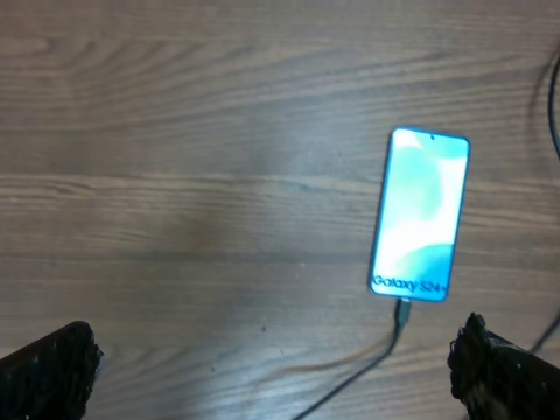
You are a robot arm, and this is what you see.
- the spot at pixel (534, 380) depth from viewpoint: 70 millimetres
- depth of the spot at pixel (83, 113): 346 millimetres
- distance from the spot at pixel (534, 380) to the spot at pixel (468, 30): 375 millimetres
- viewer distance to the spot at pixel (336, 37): 353 millimetres
